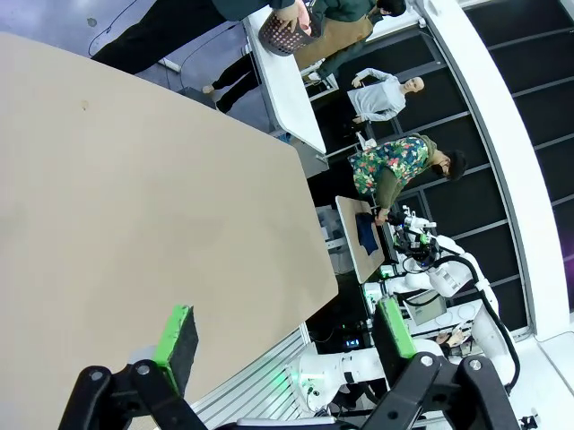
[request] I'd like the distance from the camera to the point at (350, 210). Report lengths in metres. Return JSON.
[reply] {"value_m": 2.28}
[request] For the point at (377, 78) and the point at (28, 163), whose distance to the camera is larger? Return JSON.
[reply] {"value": "point at (377, 78)"}
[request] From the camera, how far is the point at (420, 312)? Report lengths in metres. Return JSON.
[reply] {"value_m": 2.90}
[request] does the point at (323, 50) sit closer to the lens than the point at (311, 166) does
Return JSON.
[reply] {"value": true}
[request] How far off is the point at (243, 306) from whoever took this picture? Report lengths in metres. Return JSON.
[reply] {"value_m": 0.66}
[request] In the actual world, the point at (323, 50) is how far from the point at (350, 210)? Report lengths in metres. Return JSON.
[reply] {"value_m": 1.15}
